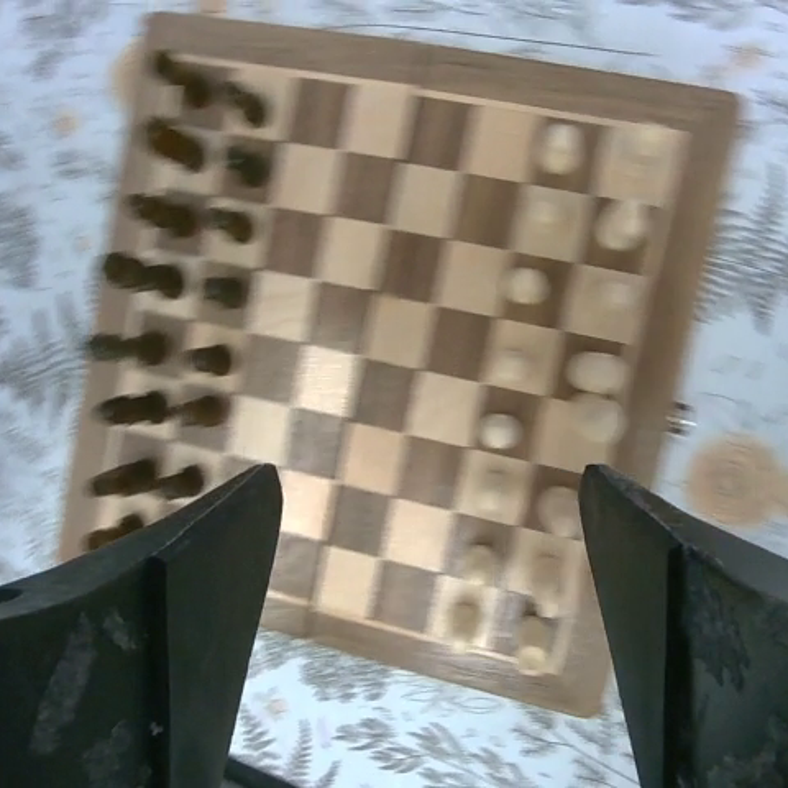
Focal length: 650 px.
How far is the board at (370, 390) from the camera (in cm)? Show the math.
Real span ≈ 28.6 cm
Opposite edges: (316, 640), (446, 49)
Apparent span = √((446 − 316)² + (640 − 49)²) = 605 px
Depth = focal length × real span / apparent span = 650 × 28.6 / 605 = 30.7 cm
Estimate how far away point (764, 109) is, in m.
0.296
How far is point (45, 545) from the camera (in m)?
0.365
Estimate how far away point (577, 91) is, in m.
0.283
